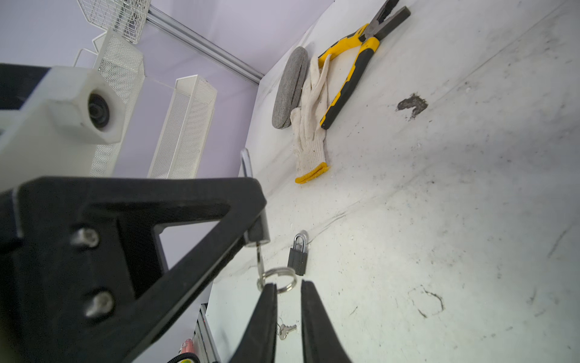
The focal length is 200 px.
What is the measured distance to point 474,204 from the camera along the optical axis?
14.9 cm

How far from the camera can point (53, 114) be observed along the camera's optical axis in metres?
0.10

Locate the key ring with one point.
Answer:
(279, 269)

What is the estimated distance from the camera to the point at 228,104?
2.247 ft

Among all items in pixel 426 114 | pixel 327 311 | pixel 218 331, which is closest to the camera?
pixel 426 114

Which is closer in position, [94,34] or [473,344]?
[473,344]

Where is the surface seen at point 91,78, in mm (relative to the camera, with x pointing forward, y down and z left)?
(106, -47, 102)

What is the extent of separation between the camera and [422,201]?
0.586 ft

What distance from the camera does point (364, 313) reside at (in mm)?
197

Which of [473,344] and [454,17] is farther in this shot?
[454,17]

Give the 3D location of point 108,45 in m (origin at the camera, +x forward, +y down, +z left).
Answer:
(0.402, -0.241, 0.353)

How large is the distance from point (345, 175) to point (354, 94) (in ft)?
0.36

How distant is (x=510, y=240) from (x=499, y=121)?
3.14 inches

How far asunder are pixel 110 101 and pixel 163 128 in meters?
0.50

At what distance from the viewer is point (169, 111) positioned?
1.856 feet

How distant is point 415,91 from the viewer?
211 mm

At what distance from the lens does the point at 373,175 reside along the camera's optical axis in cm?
22.7
